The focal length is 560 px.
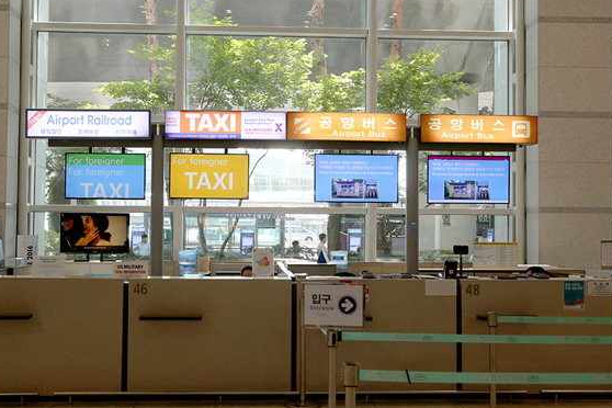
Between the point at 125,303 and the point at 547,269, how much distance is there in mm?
6140

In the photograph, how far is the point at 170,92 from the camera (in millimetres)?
11671

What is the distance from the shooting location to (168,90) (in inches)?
459

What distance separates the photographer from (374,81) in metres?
11.8

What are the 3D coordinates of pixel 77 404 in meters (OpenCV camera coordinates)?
(-2.18, 1.91, 5.31)

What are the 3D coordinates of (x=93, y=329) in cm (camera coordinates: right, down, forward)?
(-208, 123, 545)

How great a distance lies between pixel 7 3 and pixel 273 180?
623 cm

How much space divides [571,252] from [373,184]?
5.23 m

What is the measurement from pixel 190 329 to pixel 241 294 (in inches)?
23.9

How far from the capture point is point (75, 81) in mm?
11709

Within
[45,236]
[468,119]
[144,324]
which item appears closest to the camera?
[144,324]

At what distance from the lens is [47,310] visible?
5443 mm

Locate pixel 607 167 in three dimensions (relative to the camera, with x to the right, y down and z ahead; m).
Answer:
(5.98, -0.73, 11.22)

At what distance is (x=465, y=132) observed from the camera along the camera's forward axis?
7682 mm

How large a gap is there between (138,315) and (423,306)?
2.85 meters

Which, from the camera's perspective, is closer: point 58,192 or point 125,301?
point 125,301

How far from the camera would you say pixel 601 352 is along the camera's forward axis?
5.84 metres

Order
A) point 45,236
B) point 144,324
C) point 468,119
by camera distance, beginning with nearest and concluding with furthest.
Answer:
point 144,324 < point 468,119 < point 45,236

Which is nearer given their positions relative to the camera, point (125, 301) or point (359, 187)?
point (125, 301)

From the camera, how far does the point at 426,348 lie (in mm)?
5671

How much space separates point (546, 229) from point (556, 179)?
40.2 inches

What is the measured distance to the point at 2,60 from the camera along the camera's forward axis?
10.7m

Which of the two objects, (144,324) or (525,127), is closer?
(144,324)
